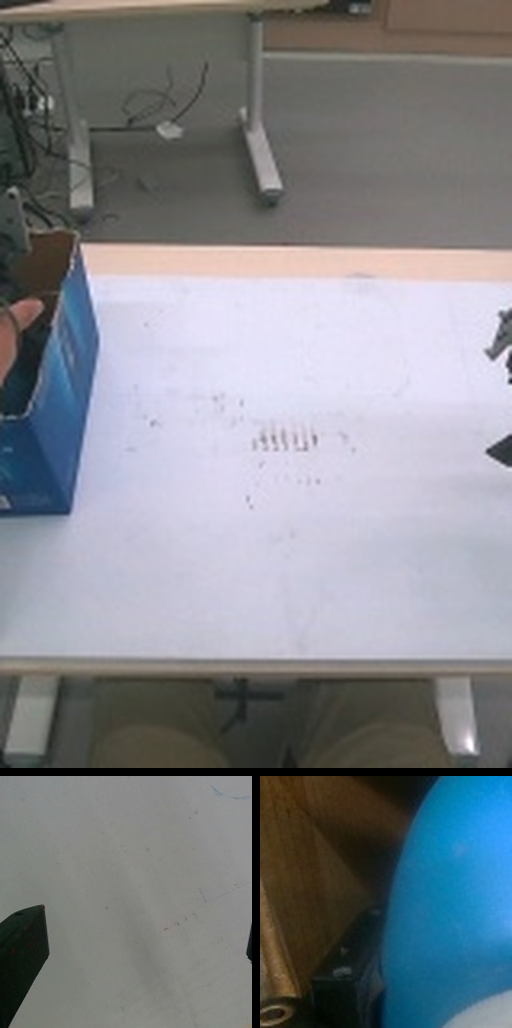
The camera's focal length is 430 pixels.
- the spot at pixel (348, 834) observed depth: 118 mm.
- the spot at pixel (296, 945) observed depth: 75 mm.
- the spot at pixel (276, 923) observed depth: 84 mm.
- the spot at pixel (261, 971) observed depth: 82 mm.
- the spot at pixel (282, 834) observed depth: 89 mm.
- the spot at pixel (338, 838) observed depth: 112 mm.
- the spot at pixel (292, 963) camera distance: 72 mm.
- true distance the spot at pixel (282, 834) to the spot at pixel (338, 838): 25 mm.
